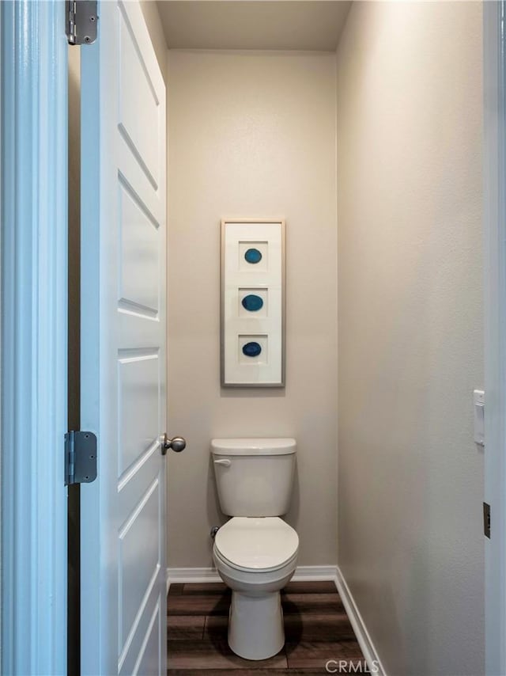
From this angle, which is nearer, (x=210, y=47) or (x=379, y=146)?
(x=379, y=146)

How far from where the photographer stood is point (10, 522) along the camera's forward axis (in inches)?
26.4

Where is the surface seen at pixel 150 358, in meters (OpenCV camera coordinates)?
(-0.28, 0.06, 1.19)

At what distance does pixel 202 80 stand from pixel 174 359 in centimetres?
146

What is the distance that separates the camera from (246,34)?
2.13 metres

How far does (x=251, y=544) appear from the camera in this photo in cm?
179

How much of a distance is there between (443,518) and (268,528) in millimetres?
1038

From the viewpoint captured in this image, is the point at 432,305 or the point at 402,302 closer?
the point at 432,305

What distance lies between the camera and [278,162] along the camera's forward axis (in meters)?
2.27

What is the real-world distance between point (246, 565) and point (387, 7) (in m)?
2.04

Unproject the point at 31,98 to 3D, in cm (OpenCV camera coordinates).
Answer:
(-34, -37, 67)

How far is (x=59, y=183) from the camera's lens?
2.32 ft

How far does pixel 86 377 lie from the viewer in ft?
2.52

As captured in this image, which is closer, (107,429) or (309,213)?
(107,429)

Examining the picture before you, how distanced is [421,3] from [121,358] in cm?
126

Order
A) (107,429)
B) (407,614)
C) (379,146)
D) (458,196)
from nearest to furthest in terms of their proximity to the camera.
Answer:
(107,429)
(458,196)
(407,614)
(379,146)

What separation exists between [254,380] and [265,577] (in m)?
0.93

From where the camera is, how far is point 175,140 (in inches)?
88.6

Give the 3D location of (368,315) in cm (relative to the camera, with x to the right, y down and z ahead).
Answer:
(46, -9, 173)

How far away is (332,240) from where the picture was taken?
2293mm

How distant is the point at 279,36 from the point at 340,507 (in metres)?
2.38

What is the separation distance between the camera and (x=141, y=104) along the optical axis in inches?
43.2

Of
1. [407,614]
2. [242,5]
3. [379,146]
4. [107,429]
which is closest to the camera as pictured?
[107,429]
